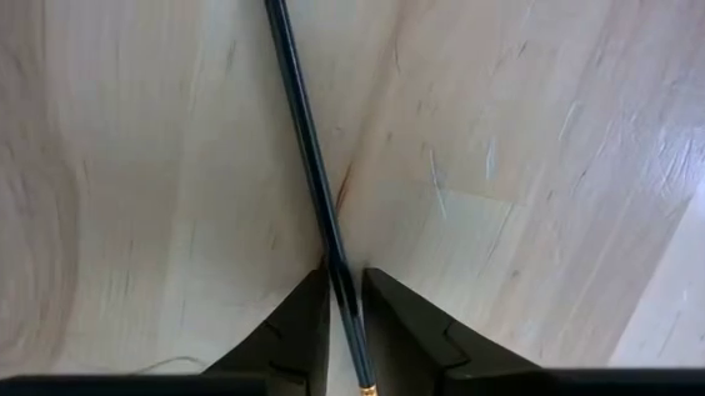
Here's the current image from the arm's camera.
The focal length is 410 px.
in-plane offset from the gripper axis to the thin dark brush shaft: Left by 6 mm, then up by 15 mm.
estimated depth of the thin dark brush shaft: 106 mm.
